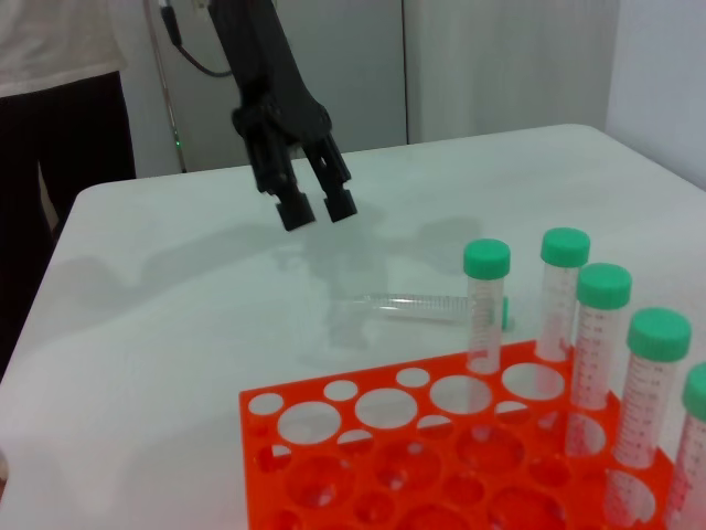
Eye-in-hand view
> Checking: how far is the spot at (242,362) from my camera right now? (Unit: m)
Somewhere near 0.462 metres.
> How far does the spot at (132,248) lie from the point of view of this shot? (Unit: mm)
617 millimetres.
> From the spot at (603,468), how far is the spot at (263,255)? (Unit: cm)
Roughly 37.5 centimetres in a straight line.
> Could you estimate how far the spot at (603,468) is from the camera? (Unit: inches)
11.4 inches from the camera.
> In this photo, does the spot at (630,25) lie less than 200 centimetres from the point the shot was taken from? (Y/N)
Y
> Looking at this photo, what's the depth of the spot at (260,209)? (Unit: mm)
It's about 683 millimetres away.
